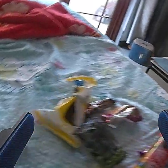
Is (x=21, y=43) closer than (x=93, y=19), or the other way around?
(x=21, y=43)

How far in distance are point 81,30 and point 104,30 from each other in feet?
5.698

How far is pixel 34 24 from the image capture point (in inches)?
15.15

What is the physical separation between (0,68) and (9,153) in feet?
0.779

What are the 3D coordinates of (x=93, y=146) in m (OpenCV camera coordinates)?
(0.011, 0.082, 0.188)

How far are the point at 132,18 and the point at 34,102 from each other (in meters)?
1.966

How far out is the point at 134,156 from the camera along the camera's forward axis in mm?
204

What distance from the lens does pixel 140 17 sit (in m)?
1.746

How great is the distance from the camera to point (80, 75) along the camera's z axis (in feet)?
1.042

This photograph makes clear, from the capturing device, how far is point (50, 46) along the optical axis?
0.371 m

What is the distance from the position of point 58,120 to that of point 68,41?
27.9 centimetres

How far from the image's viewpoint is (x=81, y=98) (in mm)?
227

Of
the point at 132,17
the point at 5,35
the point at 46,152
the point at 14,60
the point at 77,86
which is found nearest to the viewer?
the point at 46,152

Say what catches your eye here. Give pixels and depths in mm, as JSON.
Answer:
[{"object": "yellow wrapper", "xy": [64, 123], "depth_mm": 203}, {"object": "silver-purple wrapper", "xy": [121, 113], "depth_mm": 246}, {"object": "dark green packet", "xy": [106, 150], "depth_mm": 185}]

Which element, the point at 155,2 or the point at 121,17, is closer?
the point at 155,2

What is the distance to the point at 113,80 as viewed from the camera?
347mm

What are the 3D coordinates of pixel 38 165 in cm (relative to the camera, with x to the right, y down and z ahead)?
(-5.5, 9.8, 16.1)

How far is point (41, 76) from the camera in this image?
26.7cm
